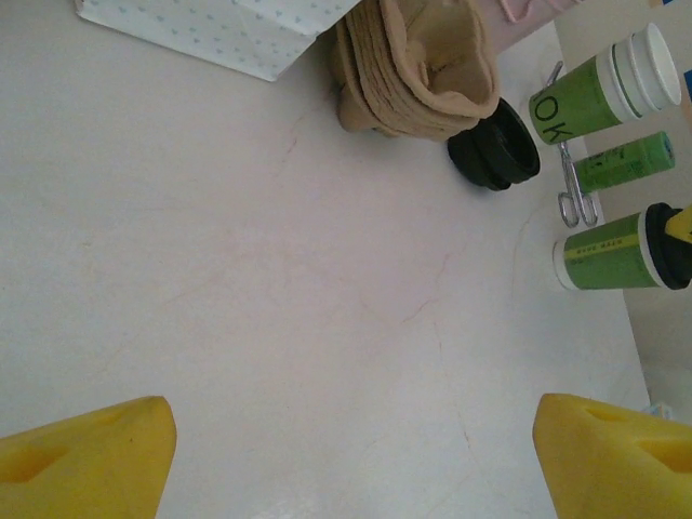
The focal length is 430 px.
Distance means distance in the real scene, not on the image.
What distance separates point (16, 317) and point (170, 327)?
6.1 cm

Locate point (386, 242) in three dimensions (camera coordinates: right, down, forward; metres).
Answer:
(0.030, -0.012, 0.320)

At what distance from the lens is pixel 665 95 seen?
1.368 feet

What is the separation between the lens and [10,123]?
0.185 meters

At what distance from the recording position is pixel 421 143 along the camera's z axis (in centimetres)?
37.6

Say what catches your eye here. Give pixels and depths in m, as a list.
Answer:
- slim green tube [622, 162]: 0.547 m

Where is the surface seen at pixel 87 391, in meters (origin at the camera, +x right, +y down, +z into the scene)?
(-0.112, 0.057, 0.182)

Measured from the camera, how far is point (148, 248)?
0.691ft

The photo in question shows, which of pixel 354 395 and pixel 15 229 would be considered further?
pixel 354 395

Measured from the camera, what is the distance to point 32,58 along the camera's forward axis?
196 millimetres

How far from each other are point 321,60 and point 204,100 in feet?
0.359

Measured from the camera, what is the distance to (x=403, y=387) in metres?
0.301

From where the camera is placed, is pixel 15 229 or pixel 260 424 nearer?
pixel 15 229

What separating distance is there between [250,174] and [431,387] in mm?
202

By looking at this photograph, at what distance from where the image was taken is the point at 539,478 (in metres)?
0.384

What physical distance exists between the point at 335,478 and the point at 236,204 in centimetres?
17.2

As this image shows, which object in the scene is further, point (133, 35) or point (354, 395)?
point (354, 395)

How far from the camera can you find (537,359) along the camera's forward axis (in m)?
0.426
